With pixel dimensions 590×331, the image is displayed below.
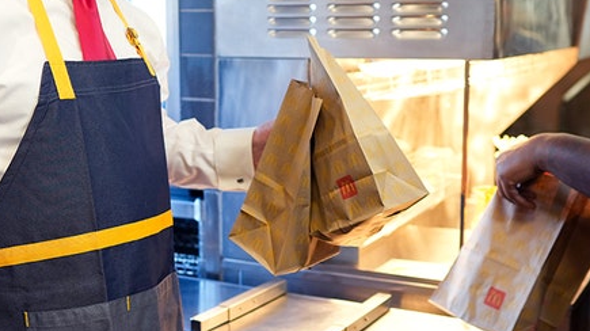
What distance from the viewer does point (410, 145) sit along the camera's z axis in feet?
7.71

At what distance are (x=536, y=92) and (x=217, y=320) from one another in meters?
1.45

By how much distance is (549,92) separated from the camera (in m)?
3.04

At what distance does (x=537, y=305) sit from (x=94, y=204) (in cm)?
93

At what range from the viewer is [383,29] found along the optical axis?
2.07 metres

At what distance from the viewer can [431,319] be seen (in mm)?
2136

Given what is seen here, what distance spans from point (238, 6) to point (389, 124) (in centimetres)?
52

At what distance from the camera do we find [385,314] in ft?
7.14

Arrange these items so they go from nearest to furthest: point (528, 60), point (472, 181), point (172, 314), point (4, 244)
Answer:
point (4, 244) → point (172, 314) → point (472, 181) → point (528, 60)

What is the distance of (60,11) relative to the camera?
56.6 inches

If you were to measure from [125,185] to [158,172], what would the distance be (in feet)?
0.35

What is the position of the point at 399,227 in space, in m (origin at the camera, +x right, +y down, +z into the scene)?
(0.28, 0.16, 2.29)

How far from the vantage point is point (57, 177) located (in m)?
1.35

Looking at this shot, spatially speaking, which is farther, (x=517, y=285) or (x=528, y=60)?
(x=528, y=60)

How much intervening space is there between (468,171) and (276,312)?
59 centimetres

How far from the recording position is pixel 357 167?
1605mm

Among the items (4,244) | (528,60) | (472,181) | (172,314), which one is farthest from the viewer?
(528,60)

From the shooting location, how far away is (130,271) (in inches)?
57.2

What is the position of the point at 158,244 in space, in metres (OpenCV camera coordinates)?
(-0.25, 0.14, 1.53)

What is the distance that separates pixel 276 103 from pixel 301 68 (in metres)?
0.13

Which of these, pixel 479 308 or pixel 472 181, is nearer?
pixel 479 308

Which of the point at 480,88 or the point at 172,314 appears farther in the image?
the point at 480,88

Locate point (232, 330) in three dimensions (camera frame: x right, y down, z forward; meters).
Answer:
(-0.15, 0.38, 2.01)
